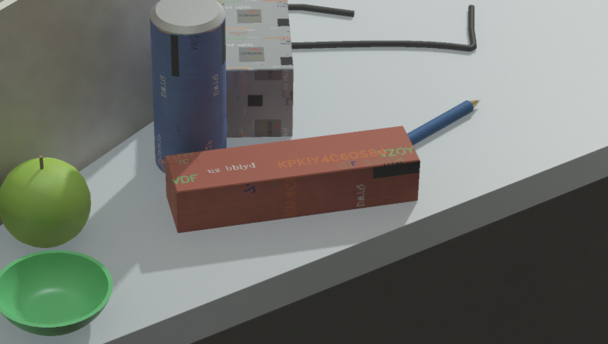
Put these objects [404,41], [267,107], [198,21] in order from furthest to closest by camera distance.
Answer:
1. [404,41]
2. [267,107]
3. [198,21]

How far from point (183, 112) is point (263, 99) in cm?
8.7

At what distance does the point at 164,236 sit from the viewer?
4.402 feet

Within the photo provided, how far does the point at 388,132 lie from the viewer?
4.542 feet

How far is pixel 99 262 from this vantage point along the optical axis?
1.28 metres

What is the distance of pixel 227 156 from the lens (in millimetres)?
1357

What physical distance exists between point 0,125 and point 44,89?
0.148 ft

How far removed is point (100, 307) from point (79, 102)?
0.19 m

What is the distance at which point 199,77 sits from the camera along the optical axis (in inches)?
52.66

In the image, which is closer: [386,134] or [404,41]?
[386,134]

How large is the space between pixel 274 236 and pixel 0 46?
235mm

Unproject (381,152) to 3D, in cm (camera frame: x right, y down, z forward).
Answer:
(5.5, -1.4, 136.4)

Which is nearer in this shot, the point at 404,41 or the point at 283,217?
the point at 283,217

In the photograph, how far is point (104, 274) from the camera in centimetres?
127.0

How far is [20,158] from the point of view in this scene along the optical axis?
52.68 inches

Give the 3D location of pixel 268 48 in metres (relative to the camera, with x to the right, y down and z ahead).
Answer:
(-0.027, -0.093, 1.427)

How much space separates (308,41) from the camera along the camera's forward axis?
1.55 meters
